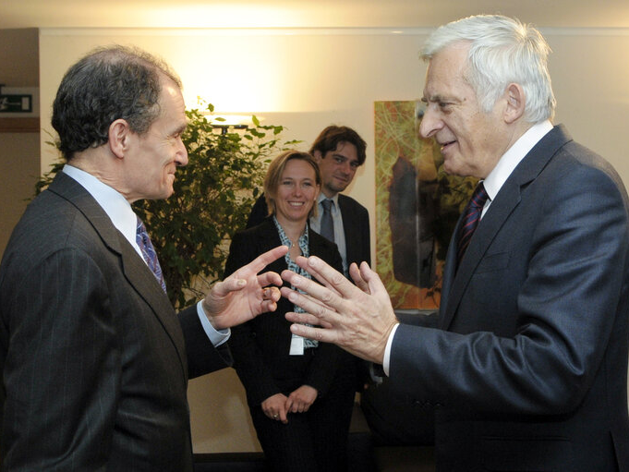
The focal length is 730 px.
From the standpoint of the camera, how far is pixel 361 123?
566cm

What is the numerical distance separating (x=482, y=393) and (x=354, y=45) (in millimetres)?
4520

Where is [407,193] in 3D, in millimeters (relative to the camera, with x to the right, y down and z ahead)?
(722, -329, 5651)

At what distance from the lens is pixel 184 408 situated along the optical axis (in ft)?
5.63

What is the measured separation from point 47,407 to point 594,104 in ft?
17.4

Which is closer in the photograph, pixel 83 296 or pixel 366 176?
pixel 83 296

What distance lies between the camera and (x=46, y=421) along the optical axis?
4.46ft

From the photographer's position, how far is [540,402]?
4.97 ft

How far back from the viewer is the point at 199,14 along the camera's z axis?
5259 millimetres

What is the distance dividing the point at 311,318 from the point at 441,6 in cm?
398

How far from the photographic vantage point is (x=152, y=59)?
5.99ft

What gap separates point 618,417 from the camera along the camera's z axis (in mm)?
1684

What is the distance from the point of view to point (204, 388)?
18.4ft

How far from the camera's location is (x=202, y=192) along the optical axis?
4.63 metres

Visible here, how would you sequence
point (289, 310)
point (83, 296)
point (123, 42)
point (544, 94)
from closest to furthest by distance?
point (83, 296) < point (544, 94) < point (289, 310) < point (123, 42)

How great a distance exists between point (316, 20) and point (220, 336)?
3785 mm

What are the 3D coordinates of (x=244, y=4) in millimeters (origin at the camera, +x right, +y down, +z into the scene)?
(-484, -1598, 5020)

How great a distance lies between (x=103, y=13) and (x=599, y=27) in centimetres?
374

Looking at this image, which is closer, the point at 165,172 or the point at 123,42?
the point at 165,172

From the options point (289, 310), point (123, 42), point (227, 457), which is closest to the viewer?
point (289, 310)

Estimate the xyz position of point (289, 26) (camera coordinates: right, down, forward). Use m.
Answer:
(-0.19, -1.61, 5.60)

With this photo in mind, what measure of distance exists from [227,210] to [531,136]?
301 cm
